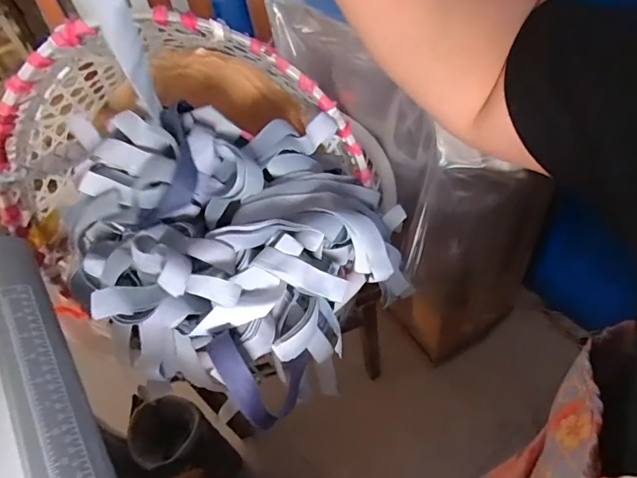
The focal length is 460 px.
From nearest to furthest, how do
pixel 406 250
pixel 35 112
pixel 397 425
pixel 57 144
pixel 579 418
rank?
pixel 579 418 → pixel 35 112 → pixel 57 144 → pixel 406 250 → pixel 397 425

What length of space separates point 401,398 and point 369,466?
0.515 ft

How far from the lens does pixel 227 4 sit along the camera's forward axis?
2.552 ft

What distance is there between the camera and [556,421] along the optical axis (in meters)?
0.331

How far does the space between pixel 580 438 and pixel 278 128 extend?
1.312 ft

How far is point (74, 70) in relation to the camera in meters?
0.523

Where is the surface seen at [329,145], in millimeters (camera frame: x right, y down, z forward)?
(14, -114, 558)

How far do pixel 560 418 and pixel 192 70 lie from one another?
596 millimetres

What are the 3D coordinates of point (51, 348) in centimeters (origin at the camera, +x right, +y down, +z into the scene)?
(-22.7, 9.3, 40.0)

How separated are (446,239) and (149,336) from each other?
412 millimetres

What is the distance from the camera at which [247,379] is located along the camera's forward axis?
1.413ft

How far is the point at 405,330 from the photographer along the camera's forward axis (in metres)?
1.071

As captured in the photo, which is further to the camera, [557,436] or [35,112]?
[35,112]

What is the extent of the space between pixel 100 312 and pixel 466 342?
2.684ft

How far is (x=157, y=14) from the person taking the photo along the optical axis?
0.448m

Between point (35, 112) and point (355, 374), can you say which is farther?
point (355, 374)

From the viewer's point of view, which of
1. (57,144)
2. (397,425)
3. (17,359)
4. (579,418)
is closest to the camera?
(579,418)

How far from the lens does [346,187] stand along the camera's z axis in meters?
0.523

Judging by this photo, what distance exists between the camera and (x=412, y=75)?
11.31 inches

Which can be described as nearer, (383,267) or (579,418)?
(579,418)

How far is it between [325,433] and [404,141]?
669mm

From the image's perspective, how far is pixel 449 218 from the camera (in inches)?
24.29

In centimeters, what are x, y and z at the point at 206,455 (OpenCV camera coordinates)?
(-19.7, 38.4, 82.0)
